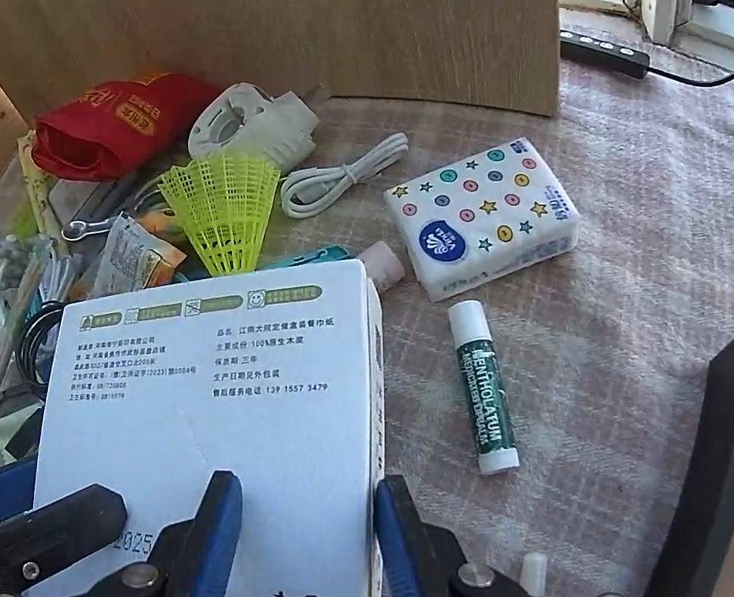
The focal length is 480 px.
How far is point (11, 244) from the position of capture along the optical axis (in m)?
0.237

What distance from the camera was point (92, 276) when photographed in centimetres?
23.2

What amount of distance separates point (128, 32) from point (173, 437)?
11.24 inches

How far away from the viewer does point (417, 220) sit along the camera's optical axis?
0.191m

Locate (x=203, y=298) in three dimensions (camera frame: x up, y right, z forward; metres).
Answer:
(0.001, -0.049, 0.137)

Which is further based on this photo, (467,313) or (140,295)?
(467,313)

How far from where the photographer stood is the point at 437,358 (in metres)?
0.196

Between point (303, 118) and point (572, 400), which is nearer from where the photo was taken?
point (572, 400)

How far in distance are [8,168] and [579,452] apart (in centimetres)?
57.2

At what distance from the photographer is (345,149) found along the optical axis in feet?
0.847

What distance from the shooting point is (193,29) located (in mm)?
252

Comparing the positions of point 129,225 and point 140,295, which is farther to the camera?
point 129,225

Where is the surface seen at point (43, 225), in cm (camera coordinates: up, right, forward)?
(6.0, -22.6, 28.0)

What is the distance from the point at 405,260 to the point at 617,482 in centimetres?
13.2

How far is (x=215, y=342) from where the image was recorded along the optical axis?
130 millimetres

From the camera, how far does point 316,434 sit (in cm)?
11.4

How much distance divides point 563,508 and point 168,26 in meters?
0.337

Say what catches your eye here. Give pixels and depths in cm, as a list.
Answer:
- white tissue box [229, 404]: 12.1 cm
- tabletop [653, 281]: 18.6 cm
